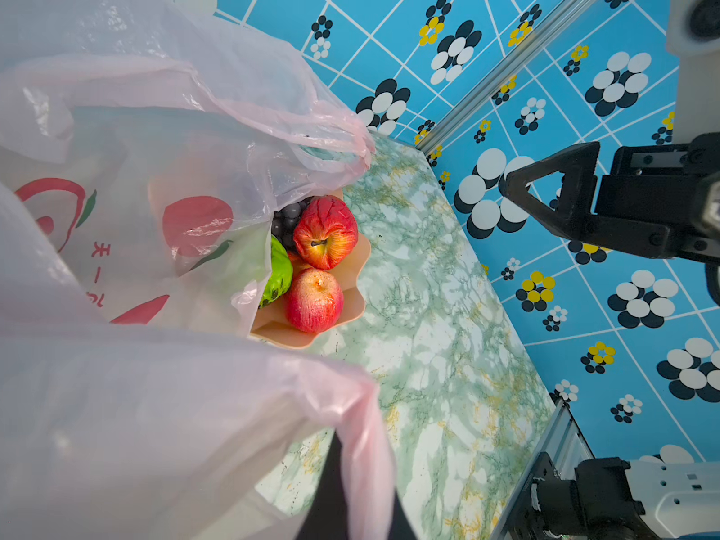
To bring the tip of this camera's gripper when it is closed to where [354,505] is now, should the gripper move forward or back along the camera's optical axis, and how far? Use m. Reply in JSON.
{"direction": "back", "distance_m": 0.034}

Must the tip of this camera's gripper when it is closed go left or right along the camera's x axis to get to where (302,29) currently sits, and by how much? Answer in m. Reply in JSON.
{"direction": "left", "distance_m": 0.095}

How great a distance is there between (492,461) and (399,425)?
0.199 metres

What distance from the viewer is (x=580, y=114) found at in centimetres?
67.4

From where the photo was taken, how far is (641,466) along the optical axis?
16.62 inches

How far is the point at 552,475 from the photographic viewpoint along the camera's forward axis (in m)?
0.560

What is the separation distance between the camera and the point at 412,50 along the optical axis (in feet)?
2.003

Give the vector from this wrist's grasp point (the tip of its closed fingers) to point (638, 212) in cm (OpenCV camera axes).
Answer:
(18.4, -8.0, 10.2)

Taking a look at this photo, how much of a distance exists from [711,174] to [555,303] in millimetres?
658

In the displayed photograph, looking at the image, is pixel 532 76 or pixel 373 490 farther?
pixel 532 76

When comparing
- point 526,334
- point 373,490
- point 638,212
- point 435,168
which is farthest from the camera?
point 435,168

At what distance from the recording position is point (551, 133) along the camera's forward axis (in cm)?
71.5

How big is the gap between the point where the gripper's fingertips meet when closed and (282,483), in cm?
24.4

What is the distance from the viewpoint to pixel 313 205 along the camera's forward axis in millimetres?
316

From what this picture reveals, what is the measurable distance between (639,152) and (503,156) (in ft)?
2.116

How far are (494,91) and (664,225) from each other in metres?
0.750

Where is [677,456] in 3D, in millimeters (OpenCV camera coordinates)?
(628, 346, 639)

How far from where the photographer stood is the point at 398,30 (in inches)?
22.03

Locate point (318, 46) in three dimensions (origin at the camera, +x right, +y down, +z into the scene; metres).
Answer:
(-0.075, -0.378, 0.520)

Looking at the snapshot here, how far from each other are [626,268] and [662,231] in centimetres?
61.1

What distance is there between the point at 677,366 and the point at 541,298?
25.5cm

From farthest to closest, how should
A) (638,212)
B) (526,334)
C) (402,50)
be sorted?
(526,334)
(402,50)
(638,212)

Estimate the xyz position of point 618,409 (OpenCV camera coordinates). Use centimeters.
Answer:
(56.2, 28.2, 69.2)

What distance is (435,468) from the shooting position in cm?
41.5

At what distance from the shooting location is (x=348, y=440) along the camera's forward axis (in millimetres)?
79

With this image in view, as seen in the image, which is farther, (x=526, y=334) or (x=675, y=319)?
(x=526, y=334)

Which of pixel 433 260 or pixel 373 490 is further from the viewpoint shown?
pixel 433 260
